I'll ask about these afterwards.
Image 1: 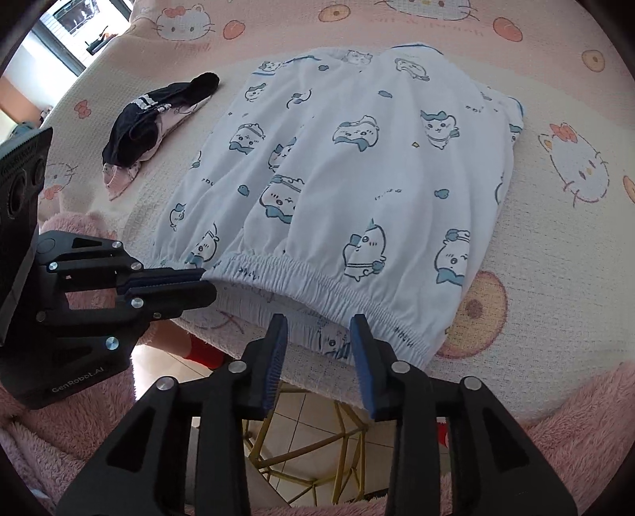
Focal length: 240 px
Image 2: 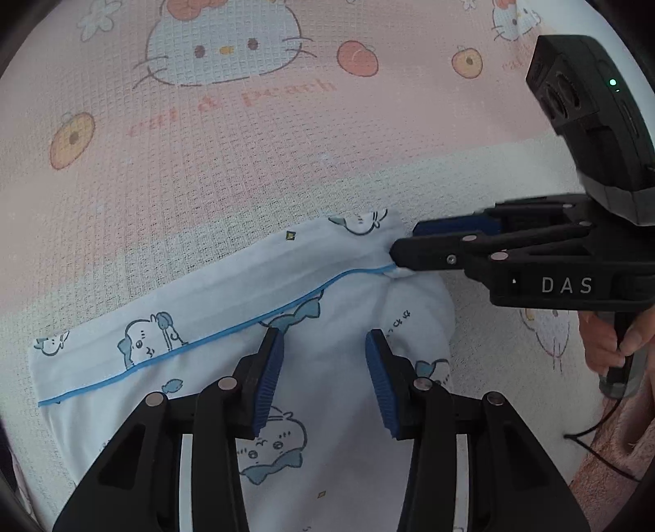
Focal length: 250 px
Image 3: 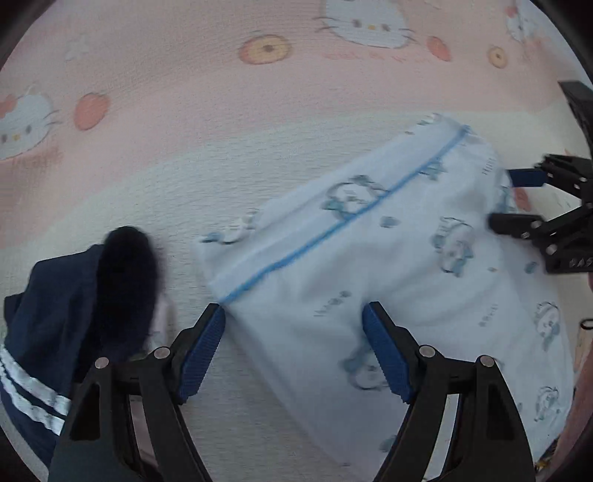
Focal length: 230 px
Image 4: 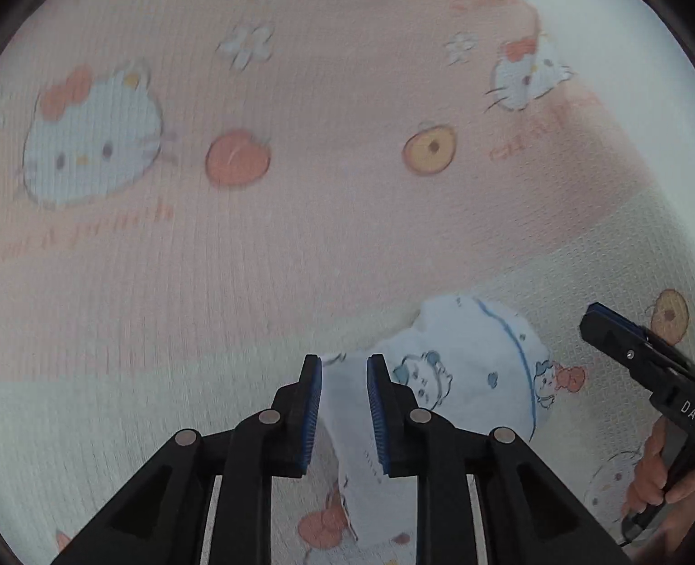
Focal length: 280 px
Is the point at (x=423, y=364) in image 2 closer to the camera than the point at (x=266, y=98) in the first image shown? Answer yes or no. yes
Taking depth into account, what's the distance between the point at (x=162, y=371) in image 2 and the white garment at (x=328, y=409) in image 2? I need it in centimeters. 8.3 centimeters
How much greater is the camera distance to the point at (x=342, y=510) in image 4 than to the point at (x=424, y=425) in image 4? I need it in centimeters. 7.3 centimeters
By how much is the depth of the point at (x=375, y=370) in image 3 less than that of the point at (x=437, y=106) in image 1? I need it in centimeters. 8.4 centimeters
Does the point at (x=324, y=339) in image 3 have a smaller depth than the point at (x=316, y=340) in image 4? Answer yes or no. yes
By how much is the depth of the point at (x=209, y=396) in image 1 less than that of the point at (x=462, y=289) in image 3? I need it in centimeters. 5.3 centimeters
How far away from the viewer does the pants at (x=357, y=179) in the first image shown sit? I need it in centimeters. 18.2 centimeters
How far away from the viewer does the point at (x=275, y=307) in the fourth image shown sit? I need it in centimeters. 21.5 centimeters
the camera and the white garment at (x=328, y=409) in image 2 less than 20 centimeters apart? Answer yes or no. yes
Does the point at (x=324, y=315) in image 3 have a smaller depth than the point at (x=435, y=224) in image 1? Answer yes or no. yes
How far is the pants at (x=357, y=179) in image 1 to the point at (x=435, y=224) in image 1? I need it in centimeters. 6.9 centimeters
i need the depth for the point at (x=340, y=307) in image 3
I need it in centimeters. 11.7 centimeters
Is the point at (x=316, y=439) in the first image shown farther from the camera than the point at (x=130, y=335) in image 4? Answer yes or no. yes
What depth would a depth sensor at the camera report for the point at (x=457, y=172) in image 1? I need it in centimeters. 16.7 centimeters
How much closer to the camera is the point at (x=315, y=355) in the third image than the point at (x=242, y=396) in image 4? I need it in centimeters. 5.7 centimeters
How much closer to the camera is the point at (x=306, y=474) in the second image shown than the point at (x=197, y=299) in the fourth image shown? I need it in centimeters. 9.6 centimeters
